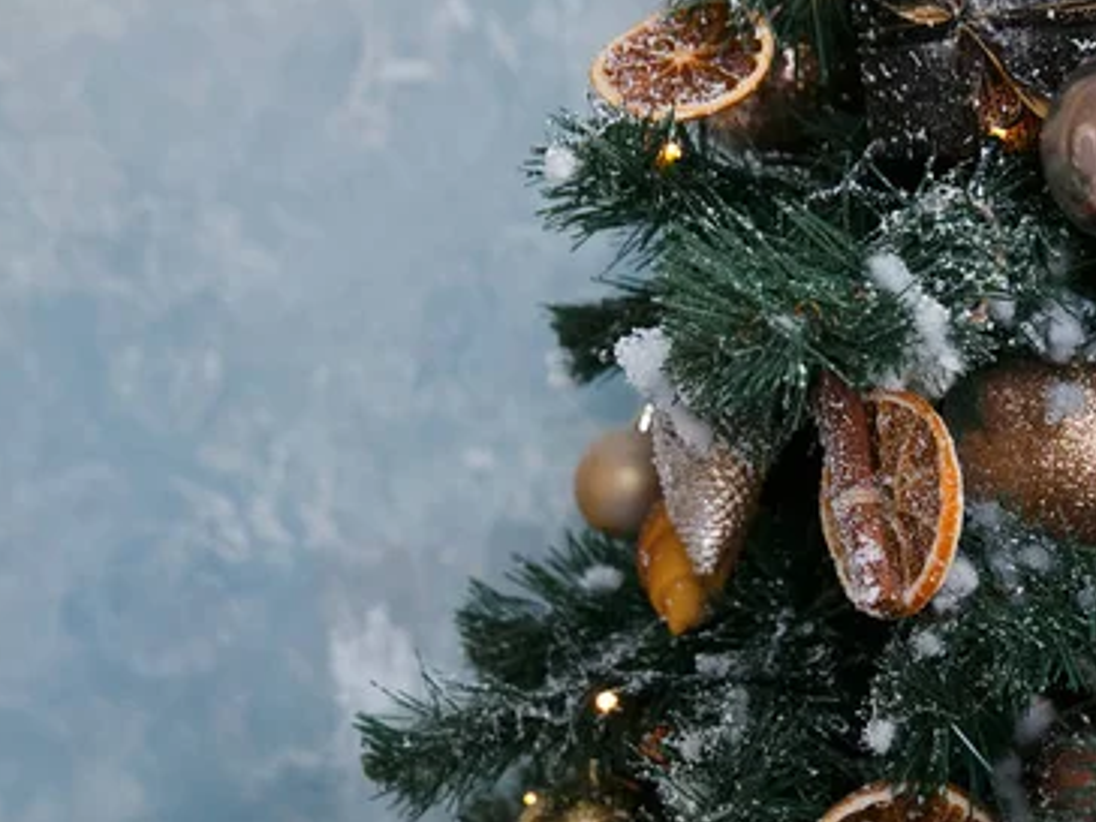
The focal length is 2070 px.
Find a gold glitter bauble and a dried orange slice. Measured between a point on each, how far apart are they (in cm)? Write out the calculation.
Gold glitter bauble: at (1079, 447), depth ≈ 72.9 cm
Dried orange slice: at (889, 498), depth ≈ 71.2 cm
Gap across the image ≈ 7.0 cm
Depth gap = 72.9 - 71.2 = 1.7 cm
Total distance = sqrt(gap across the image^2 + depth gap^2) = sqrt(7.0^2 + 1.7^2) = 7.2 cm
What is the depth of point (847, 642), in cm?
80.2
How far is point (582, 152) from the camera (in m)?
0.73
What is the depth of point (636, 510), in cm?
85.9
